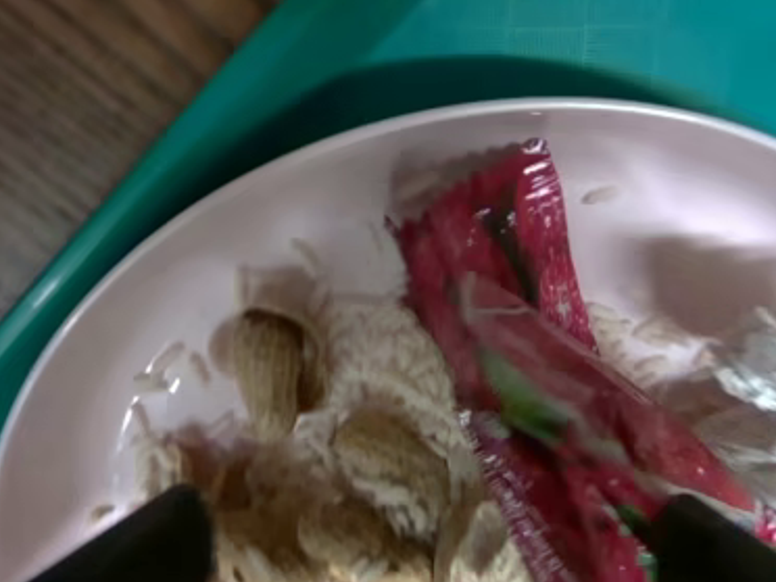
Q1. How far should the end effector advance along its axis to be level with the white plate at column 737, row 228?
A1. Close to 3.9 cm.

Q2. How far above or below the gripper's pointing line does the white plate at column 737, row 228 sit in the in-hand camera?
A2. 2.9 cm up.

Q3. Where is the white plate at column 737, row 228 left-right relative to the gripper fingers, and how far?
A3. About 5.3 cm right, I think.

